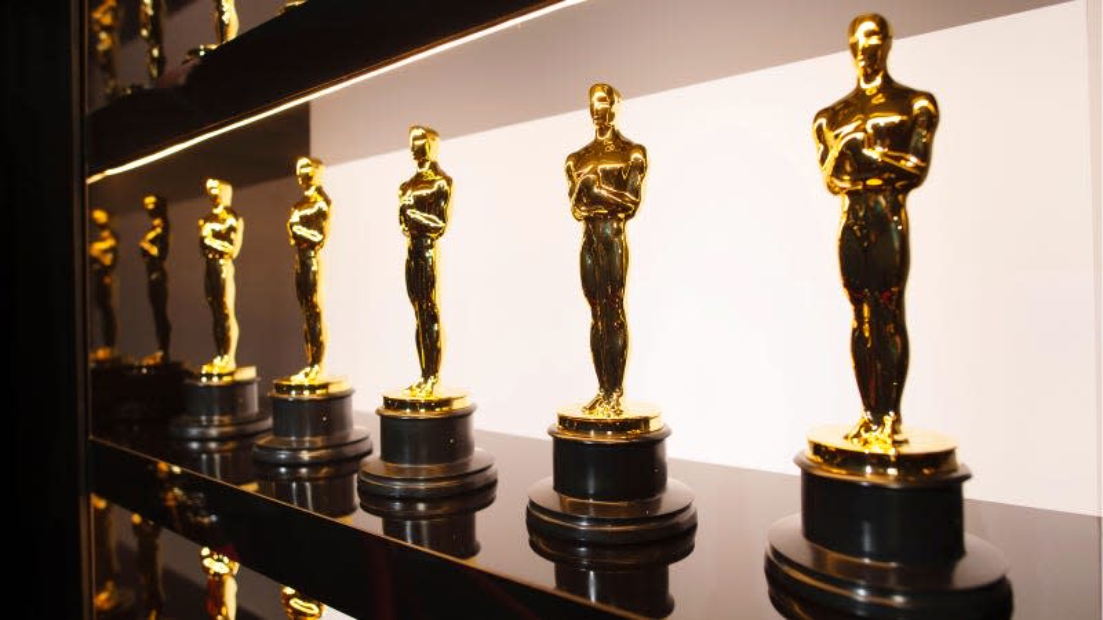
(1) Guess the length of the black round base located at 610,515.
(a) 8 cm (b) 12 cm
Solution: (b)
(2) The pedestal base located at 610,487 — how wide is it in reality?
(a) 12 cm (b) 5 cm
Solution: (a)
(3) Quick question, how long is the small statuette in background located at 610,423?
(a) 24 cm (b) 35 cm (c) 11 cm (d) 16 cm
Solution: (b)
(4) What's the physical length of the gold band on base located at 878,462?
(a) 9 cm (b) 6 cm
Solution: (a)
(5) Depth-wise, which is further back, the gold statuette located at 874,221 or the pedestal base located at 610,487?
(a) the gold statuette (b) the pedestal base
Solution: (b)
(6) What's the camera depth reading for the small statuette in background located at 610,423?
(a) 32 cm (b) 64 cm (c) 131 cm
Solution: (b)
